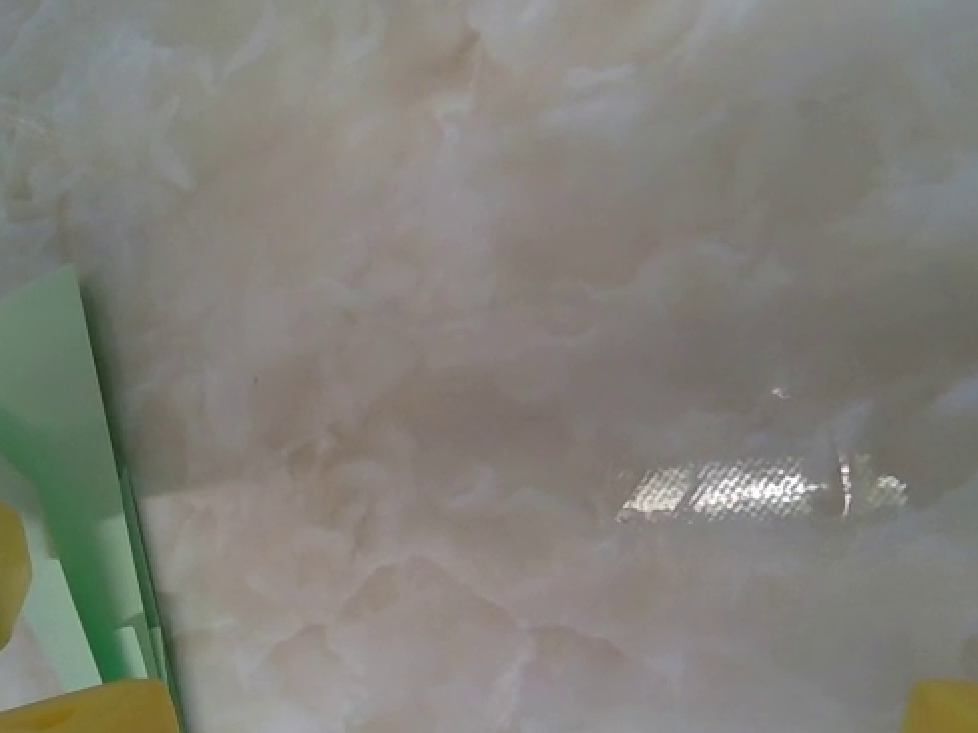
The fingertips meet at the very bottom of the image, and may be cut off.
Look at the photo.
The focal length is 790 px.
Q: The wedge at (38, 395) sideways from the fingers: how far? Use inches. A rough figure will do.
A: It's 6 inches left.
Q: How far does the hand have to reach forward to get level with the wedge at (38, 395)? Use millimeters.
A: 132 millimeters in the pointing direction.
